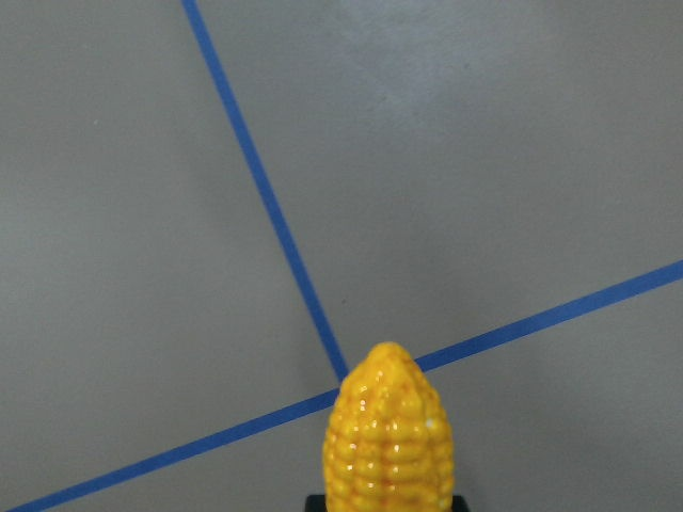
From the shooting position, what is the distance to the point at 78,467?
38.1cm

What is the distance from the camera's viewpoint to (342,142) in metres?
0.33

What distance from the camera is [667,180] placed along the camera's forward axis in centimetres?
28.6

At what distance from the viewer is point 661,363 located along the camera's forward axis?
289mm

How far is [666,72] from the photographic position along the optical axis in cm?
28.5

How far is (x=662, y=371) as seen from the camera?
289mm

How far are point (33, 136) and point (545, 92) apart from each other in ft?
1.23

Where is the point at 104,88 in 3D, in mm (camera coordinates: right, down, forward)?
(-178, -125, 368)

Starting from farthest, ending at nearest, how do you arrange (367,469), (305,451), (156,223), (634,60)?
(156,223) > (305,451) > (634,60) > (367,469)

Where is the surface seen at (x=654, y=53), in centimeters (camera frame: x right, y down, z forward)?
(18.3, -11.7, 28.6)

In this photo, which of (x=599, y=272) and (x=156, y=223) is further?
(x=156, y=223)

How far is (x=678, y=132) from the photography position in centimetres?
28.4

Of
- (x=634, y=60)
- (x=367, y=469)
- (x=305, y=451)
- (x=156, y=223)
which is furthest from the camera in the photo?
(x=156, y=223)

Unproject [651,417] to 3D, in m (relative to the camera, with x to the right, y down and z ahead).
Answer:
(0.184, 0.097, 0.291)

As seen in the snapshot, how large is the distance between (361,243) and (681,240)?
189 millimetres

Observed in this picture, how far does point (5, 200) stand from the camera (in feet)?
1.28

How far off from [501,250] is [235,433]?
222 mm

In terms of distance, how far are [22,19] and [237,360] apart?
0.31 meters

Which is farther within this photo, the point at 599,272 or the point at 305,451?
the point at 305,451

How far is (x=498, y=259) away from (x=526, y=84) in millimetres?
109

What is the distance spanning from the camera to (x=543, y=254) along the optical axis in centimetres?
30.2

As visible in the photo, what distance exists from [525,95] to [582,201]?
0.07 m

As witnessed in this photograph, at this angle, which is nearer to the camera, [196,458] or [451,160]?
[451,160]
